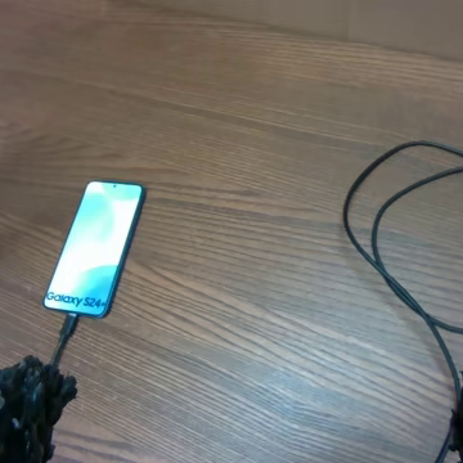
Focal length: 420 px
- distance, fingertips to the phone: 421 mm
